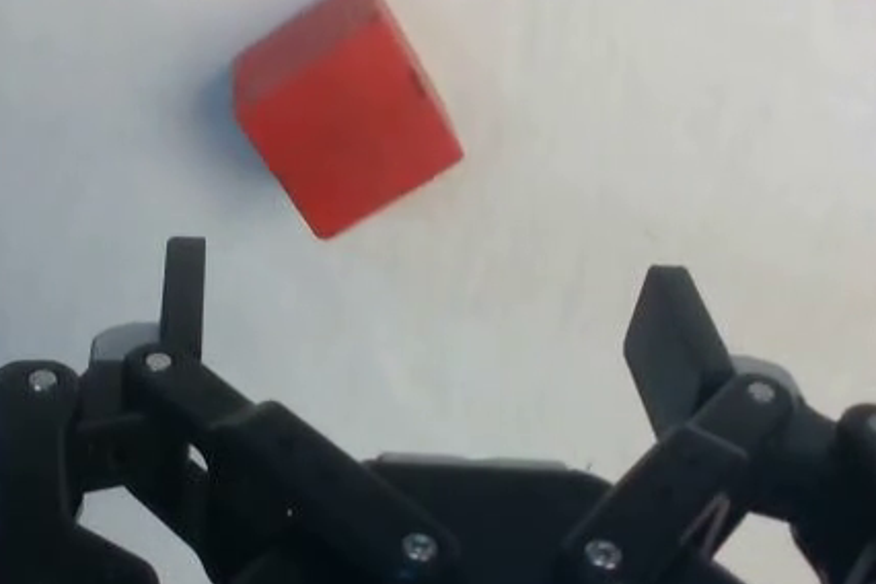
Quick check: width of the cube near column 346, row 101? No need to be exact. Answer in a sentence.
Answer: The estimated width of the cube near column 346, row 101 is 50 mm.
